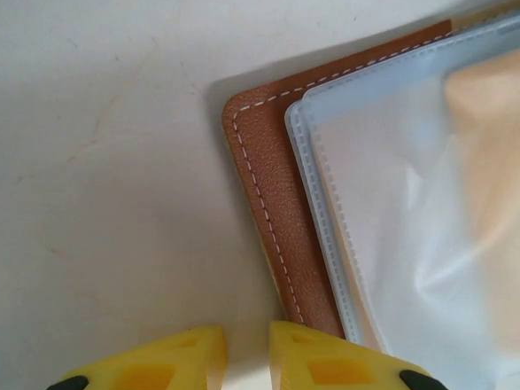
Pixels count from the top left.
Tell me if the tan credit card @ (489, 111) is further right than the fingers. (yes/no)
yes
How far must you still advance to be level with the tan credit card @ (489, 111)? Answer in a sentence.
Projected onto the approach axis, the distance from the fingertips to the tan credit card @ (489, 111) comes to 0.020 m.
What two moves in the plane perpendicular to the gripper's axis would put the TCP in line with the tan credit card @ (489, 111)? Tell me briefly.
Go 0.062 m to the right and 0.056 m up.
